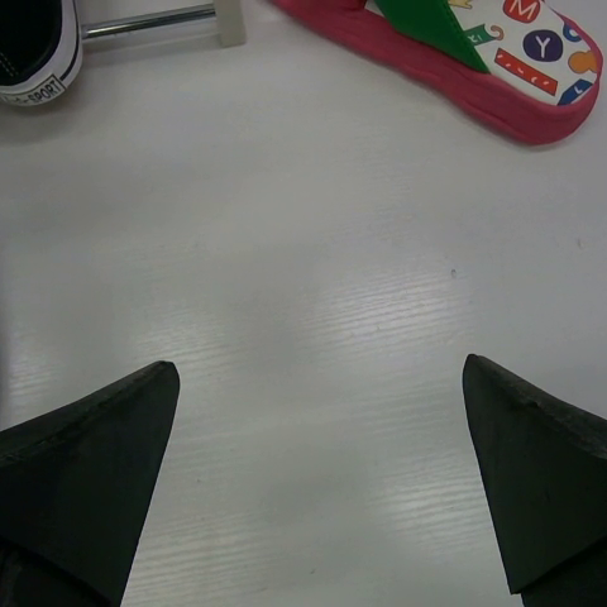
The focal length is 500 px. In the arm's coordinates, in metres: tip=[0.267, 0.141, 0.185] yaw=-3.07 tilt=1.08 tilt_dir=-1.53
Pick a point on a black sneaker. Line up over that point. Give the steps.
Black sneaker: pixel (18, 47)
Spot straight below the gripper: (313, 393)
Offset right in the picture ≈ -0.151 m
Offset up in the picture ≈ 0.170 m
Picture right, in the arm's axes = (cos(yaw), sin(yaw)) = (cos(-3.07), sin(-3.07)) = (-0.997, -0.072)
Picture up, in the arm's axes = (-sin(yaw), cos(yaw)) = (0.072, -0.997)
Move = offset right · picture right + offset up · picture up = -0.151 · (-0.997, -0.072) + 0.170 · (0.072, -0.997) = (0.163, -0.159) m
Goal = tip + move = (0.267, 0.141) + (0.163, -0.159) = (0.430, -0.018) m
Length of the move = √(0.163² + (-0.159)²) = 0.228 m
Lined up already (within 0.02 m)? 0.228 ≥ 0.02, so no
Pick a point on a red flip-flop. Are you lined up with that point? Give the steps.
Red flip-flop: pixel (512, 62)
Spot straight below the gripper: (313, 393)
Offset right in the picture ≈ 0.124 m
Offset up in the picture ≈ 0.201 m
Picture right, in the arm's axes = (cos(yaw), sin(yaw)) = (cos(-3.07), sin(-3.07)) = (-0.997, -0.072)
Picture up, in the arm's axes = (-sin(yaw), cos(yaw)) = (0.072, -0.997)
Move = offset right · picture right + offset up · picture up = 0.124 · (-0.997, -0.072) + 0.201 · (0.072, -0.997) = (-0.109, -0.209) m
Goal = tip + move = (0.267, 0.141) + (-0.109, -0.209) = (0.158, -0.068) m
Length of the move = √((-0.109)² + (-0.209)²) = 0.236 m
Lined up (within 0.02 m)? 0.236 ≥ 0.02, so no
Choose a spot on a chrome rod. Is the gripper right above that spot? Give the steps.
Chrome rod: pixel (141, 25)
Spot straight below the gripper: (313, 393)
Offset right in the picture ≈ -0.109 m
Offset up in the picture ≈ 0.227 m
Picture right, in the arm's axes = (cos(yaw), sin(yaw)) = (cos(-3.07), sin(-3.07)) = (-0.997, -0.072)
Picture up, in the arm's axes = (-sin(yaw), cos(yaw)) = (0.072, -0.997)
Move = offset right · picture right + offset up · picture up = -0.109 · (-0.997, -0.072) + 0.227 · (0.072, -0.997) = (0.125, -0.218) m
Goal = tip + move = (0.267, 0.141) + (0.125, -0.218) = (0.392, -0.077) m
Length of the move = √(0.125² + (-0.218)²) = 0.251 m
Lined up (within 0.02 m)? 0.251 ≥ 0.02, so no
